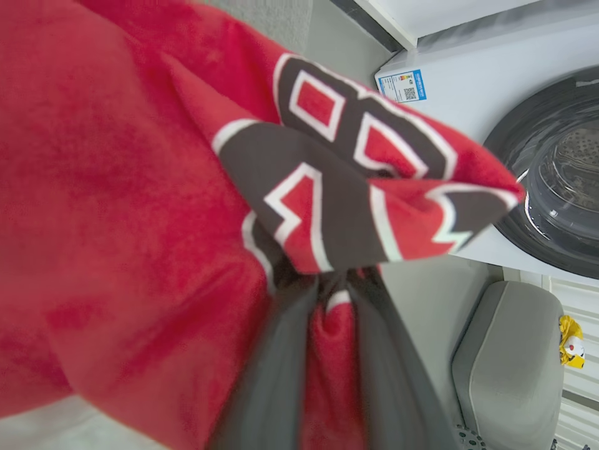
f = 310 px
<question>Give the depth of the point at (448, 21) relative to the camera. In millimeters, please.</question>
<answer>approx. 639 mm</answer>
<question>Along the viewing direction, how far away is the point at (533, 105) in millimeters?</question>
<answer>approx. 469 mm</answer>
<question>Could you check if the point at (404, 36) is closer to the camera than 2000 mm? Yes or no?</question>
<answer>yes</answer>
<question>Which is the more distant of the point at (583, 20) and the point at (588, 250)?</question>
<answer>the point at (588, 250)</answer>
